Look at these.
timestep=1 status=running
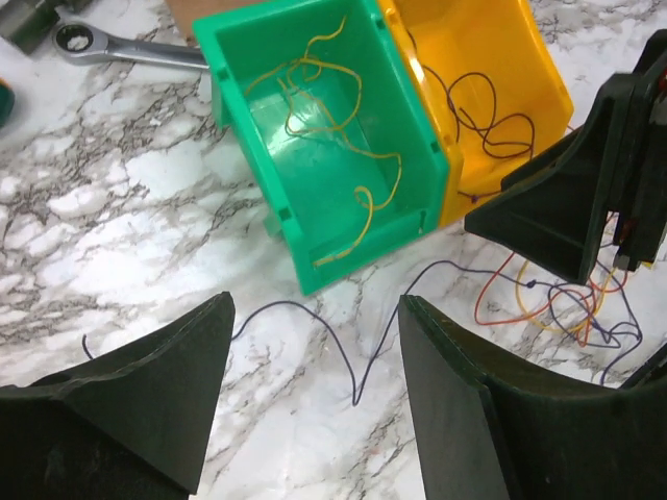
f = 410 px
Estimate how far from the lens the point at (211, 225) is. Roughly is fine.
315 millimetres
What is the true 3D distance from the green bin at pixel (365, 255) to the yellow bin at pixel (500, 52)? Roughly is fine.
220 millimetres
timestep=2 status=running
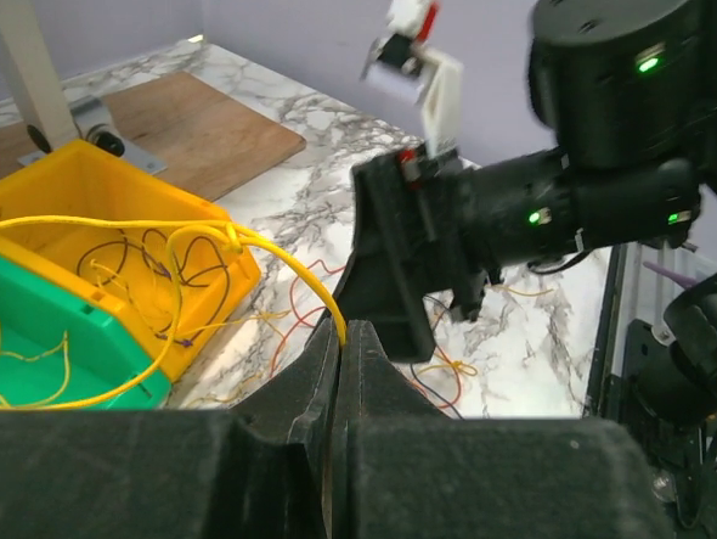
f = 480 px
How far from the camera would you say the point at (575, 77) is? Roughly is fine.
171 millimetres
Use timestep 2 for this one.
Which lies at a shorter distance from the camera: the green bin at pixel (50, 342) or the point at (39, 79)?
The green bin at pixel (50, 342)
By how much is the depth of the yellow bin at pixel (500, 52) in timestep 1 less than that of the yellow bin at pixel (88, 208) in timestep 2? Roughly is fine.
69 millimetres
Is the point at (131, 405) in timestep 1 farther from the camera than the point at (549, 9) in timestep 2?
No
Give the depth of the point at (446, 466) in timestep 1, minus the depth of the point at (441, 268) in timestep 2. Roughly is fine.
-144 millimetres
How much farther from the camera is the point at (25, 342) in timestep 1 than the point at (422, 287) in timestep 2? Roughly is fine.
38 millimetres
